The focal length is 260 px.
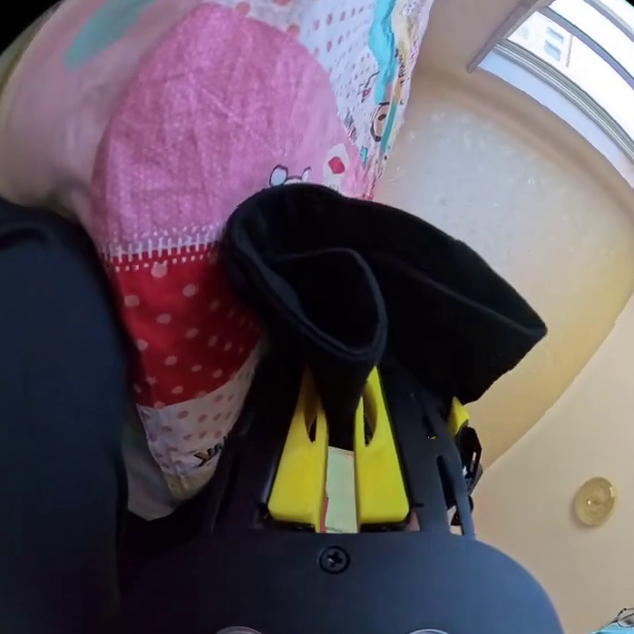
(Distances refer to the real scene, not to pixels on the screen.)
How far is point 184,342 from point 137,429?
10.0 cm

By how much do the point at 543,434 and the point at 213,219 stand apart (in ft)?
8.74

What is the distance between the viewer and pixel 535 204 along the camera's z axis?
1058 mm

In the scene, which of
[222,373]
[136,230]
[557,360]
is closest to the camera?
[136,230]

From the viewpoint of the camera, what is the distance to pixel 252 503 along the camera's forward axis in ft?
0.18

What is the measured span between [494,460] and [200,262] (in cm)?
295.6

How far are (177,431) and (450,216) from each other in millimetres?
1543

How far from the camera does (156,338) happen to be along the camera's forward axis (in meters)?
0.12

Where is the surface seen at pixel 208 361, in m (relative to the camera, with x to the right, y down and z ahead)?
(-0.072, 0.027, 0.160)

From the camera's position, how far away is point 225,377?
7.08 inches

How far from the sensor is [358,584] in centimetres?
3.3

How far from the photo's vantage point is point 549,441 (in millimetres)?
1426

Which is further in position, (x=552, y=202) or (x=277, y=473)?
(x=552, y=202)

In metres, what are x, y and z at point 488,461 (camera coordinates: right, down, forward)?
(1.694, 1.380, 1.896)

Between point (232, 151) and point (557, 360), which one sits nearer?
point (232, 151)

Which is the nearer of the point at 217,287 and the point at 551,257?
the point at 217,287

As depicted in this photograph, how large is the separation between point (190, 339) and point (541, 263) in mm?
1794

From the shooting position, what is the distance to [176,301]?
12.3 centimetres

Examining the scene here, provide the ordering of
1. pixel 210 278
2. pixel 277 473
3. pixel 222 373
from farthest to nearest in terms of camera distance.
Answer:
pixel 222 373 → pixel 210 278 → pixel 277 473

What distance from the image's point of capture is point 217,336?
0.16 meters

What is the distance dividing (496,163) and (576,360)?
157.3 centimetres

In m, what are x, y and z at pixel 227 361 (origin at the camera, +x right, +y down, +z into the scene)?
(-0.064, 0.030, 0.176)

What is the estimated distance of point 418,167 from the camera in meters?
1.22
